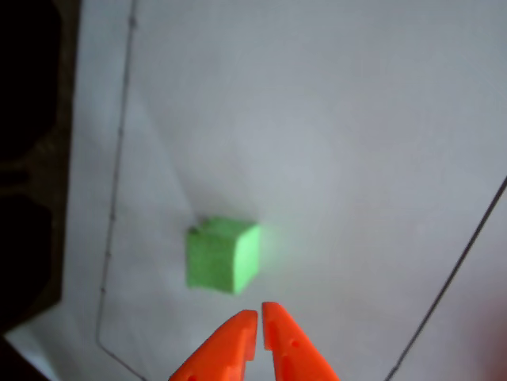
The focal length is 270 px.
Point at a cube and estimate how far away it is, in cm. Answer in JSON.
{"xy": [222, 255], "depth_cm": 15.0}
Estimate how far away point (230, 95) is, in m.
0.168
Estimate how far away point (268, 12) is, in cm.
15.1
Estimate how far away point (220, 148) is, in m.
0.178
